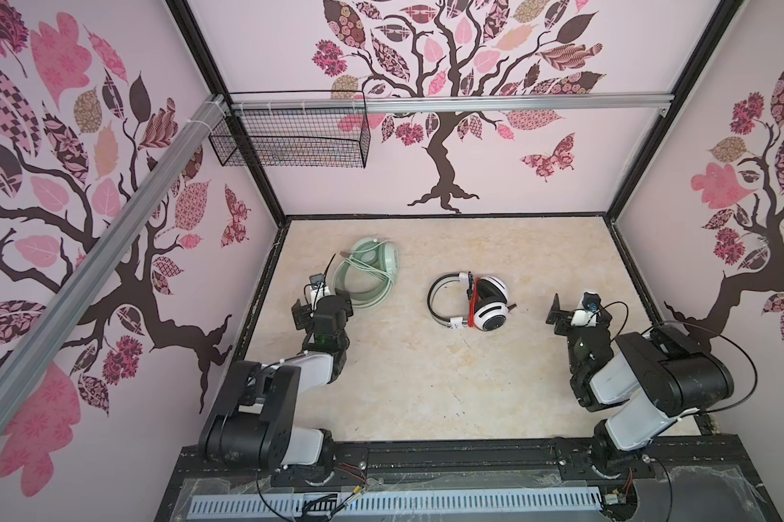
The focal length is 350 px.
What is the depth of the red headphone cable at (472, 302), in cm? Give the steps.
Physical size ≈ 12.8 cm
Endpoints: (470, 326), (475, 278)
Size in the image = √((475 - 470)² + (326 - 278)²) = 48 px
Depth = focal length · physical size / size in the image = 350 · 12.8 / 48 = 93.3 cm
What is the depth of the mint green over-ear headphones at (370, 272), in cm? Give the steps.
Physical size ≈ 17.3 cm
Endpoints: (347, 254), (392, 290)
Size in the image = √((392 - 347)² + (290 - 254)²) = 58 px
Depth = focal length · physical size / size in the image = 350 · 17.3 / 58 = 104.4 cm
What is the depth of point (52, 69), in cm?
51.8
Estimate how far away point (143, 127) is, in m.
0.678
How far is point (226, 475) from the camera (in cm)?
74.8
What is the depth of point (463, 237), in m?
1.177
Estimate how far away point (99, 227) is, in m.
0.593
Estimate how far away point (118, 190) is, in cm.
62.7
